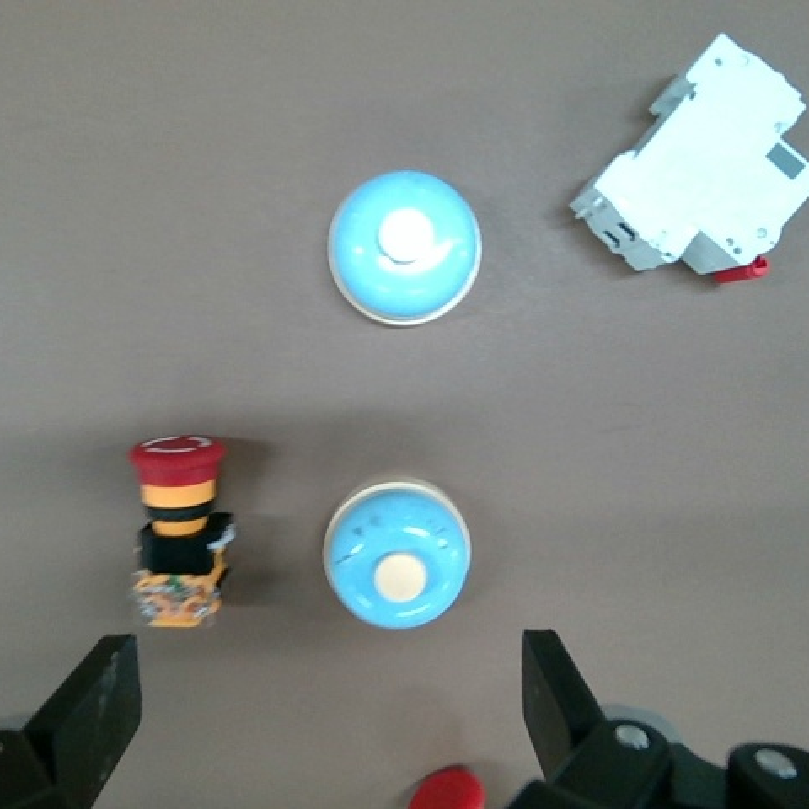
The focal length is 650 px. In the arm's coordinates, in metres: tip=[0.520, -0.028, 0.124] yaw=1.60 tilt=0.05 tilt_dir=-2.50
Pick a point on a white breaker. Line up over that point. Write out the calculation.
White breaker: pixel (698, 159)
Where the gripper would land: (350, 535)
Gap right in the picture ~ 0.134 m
Gap up in the picture ~ 0.145 m
Picture right, in the arm's axes = (cos(yaw), sin(yaw)) = (cos(1.60), sin(1.60)) = (-0.029, 1.000)
Picture up, in the arm's axes = (-sin(yaw), cos(yaw)) = (-1.000, -0.029)
Move = gap right * picture right + gap up * picture up = 0.134 * (-0.029, 1.000) + 0.145 * (-1.000, -0.029) = (-0.149, 0.130) m
Goal = tip + move = (0.520, -0.028) + (-0.149, 0.130) = (0.371, 0.102) m
Length of the move = sqrt((-0.149)**2 + 0.130**2) = 0.198 m
Lined up already (within 0.02 m)? 0.198 >= 0.02, so no
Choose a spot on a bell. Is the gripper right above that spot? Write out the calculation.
Bell: pixel (400, 557)
Where the gripper would land: (350, 535)
Gap right in the picture ~ 0.020 m
Gap up in the picture ~ -0.008 m
Picture right, in the arm's axes = (cos(yaw), sin(yaw)) = (cos(1.60), sin(1.60)) = (-0.029, 1.000)
Picture up, in the arm's axes = (-sin(yaw), cos(yaw)) = (-1.000, -0.029)
Move = gap right * picture right + gap up * picture up = 0.020 * (-0.029, 1.000) + (-0.008) * (-1.000, -0.029) = (0.007, 0.020) m
Goal = tip + move = (0.520, -0.028) + (0.007, 0.020) = (0.527, -0.008) m
Length of the move = sqrt(0.007**2 + 0.020**2) = 0.021 m
Lined up (within 0.02 m)? 0.021 >= 0.02, so no
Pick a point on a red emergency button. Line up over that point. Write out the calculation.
Red emergency button: pixel (181, 533)
Where the gripper would land: (350, 535)
Gap right in the picture ~ -0.071 m
Gap up in the picture ~ -0.001 m
Picture right, in the arm's axes = (cos(yaw), sin(yaw)) = (cos(1.60), sin(1.60)) = (-0.029, 1.000)
Picture up, in the arm's axes = (-sin(yaw), cos(yaw)) = (-1.000, -0.029)
Move = gap right * picture right + gap up * picture up = -0.071 * (-0.029, 1.000) + (-0.001) * (-1.000, -0.029) = (0.003, -0.071) m
Goal = tip + move = (0.520, -0.028) + (0.003, -0.071) = (0.523, -0.099) m
Length of the move = sqrt(0.003**2 + (-0.071)**2) = 0.071 m
Lined up already (within 0.02 m)? 0.071 >= 0.02, so no
